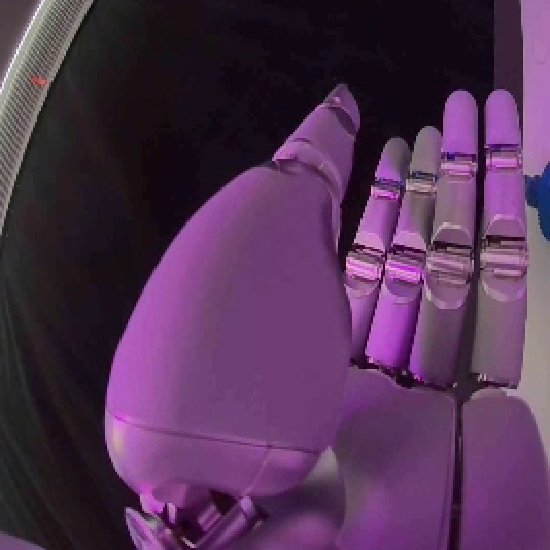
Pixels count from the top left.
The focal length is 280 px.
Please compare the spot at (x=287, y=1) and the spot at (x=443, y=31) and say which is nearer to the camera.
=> The spot at (x=443, y=31).
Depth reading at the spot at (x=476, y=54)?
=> 45.3 cm.
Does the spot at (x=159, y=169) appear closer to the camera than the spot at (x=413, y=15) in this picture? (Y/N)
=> N.
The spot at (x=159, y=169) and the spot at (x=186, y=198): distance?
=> 11.7 cm.
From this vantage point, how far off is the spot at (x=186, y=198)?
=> 66.0 cm.
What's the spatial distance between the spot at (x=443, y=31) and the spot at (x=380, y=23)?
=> 16.2 cm.
